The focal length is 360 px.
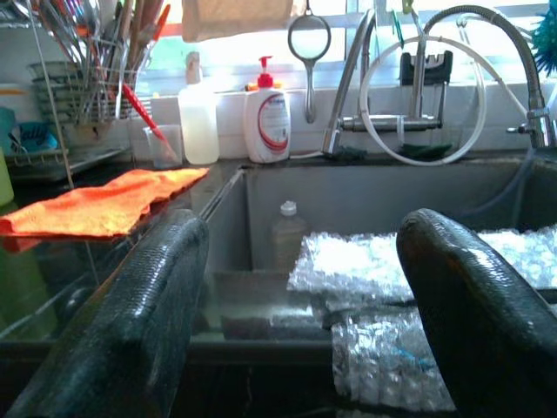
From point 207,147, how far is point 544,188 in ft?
1.951

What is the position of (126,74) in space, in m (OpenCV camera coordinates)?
(-0.263, -0.225, 0.591)

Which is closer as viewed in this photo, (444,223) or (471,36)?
(444,223)

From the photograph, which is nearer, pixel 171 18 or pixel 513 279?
pixel 513 279

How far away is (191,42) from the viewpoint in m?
0.639

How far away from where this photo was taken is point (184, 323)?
7.8 cm

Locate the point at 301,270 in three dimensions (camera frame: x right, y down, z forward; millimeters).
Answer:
(13, 41, 224)

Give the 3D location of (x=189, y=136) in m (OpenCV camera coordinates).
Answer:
(-0.174, -0.133, 0.661)

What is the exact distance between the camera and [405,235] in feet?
0.328

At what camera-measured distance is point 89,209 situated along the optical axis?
41.1 cm

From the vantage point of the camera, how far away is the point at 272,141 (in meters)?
0.639

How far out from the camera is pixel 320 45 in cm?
64.4

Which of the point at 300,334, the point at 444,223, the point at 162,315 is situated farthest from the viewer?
the point at 300,334

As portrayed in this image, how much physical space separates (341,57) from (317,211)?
319 mm

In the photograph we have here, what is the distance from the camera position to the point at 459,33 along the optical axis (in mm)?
605

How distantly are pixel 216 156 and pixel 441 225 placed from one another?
2.080 feet

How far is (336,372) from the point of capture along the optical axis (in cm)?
16.9

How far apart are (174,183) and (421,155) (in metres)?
0.431

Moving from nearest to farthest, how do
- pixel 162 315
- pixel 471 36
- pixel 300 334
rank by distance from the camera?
pixel 162 315 → pixel 300 334 → pixel 471 36

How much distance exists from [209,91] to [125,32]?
0.164m

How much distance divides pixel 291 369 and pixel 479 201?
1.952 ft

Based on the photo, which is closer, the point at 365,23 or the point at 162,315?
the point at 162,315

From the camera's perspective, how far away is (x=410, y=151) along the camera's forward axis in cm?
64.3
